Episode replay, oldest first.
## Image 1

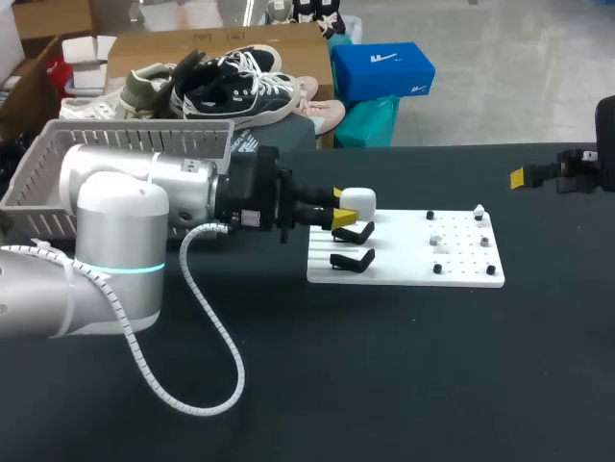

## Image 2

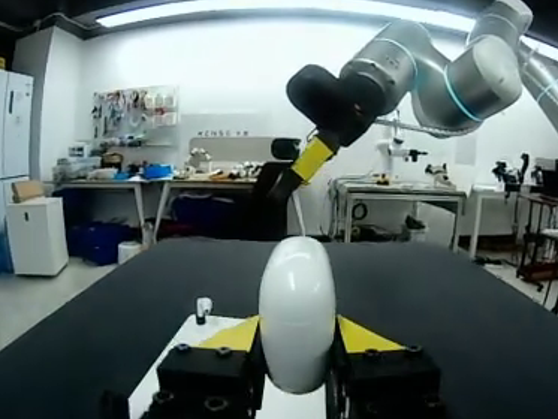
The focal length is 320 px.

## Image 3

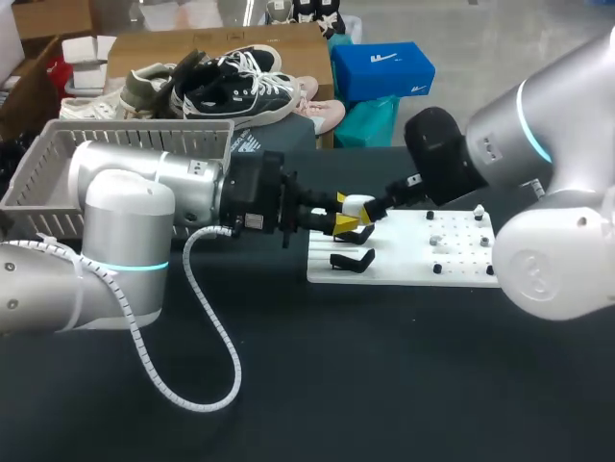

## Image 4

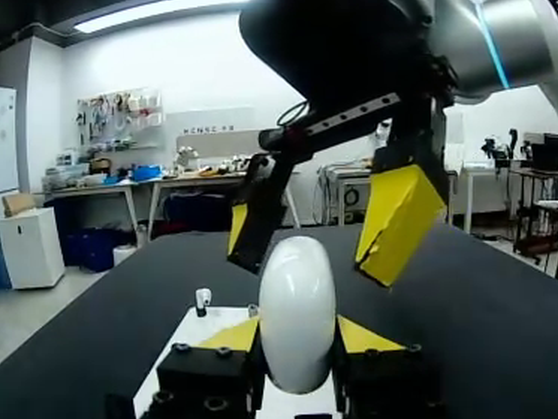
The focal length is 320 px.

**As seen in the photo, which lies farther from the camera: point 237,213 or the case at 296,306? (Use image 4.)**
Point 237,213 is deeper.

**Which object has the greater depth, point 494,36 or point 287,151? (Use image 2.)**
Point 287,151.

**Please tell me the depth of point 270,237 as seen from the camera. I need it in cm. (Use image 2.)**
228cm or so.

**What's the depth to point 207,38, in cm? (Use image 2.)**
I'd estimate 300cm.

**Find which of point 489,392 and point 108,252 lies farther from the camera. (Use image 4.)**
Point 108,252 lies farther out.

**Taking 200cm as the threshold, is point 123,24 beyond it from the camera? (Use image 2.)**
yep

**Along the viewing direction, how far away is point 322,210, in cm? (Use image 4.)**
That's 304cm.

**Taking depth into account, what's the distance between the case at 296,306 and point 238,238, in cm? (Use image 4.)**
Just about 9cm.

